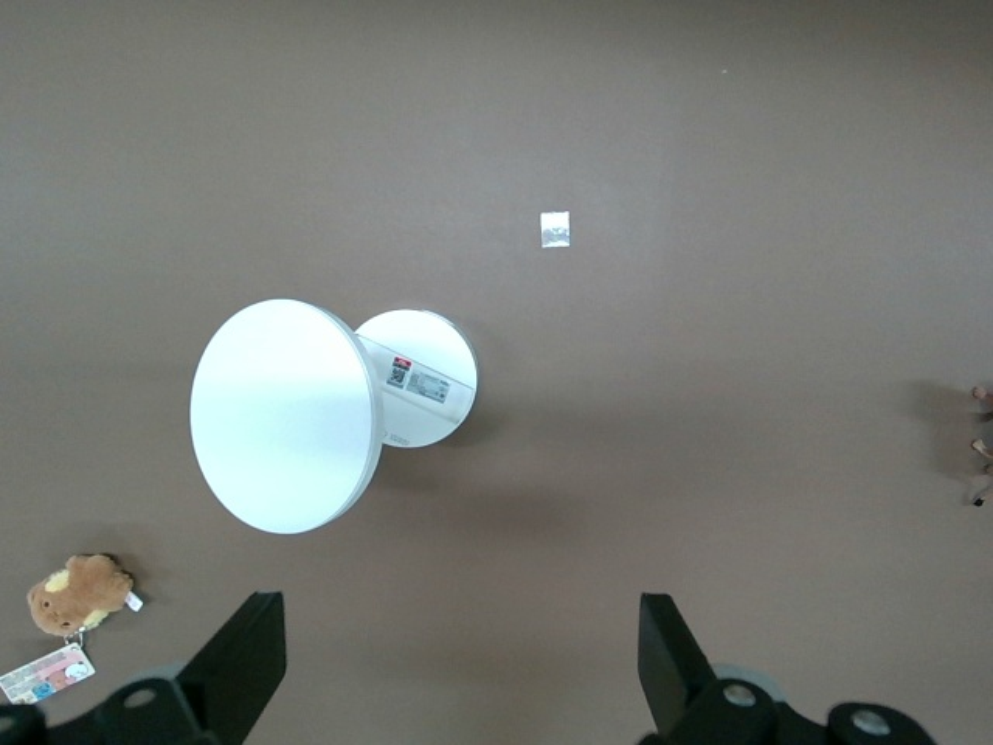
Getting the fingertips onto the disc at [328, 410] requires moving 7 centimetres to the left, 4 centimetres up and 13 centimetres forward.
